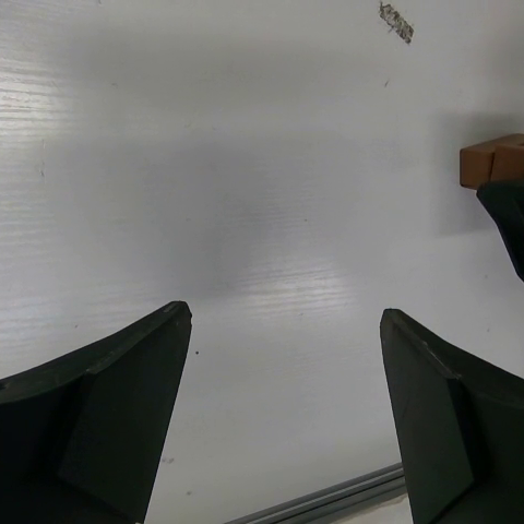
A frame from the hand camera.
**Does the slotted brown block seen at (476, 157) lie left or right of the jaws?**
The slotted brown block seen at (476, 157)? right.

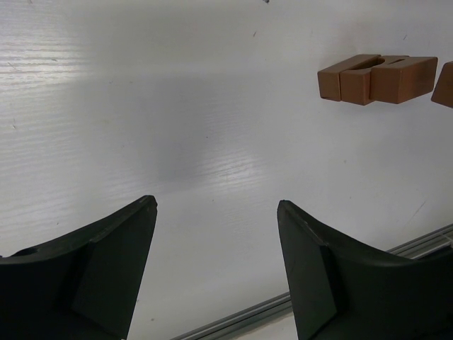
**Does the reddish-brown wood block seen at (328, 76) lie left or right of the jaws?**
The reddish-brown wood block seen at (328, 76)? right.

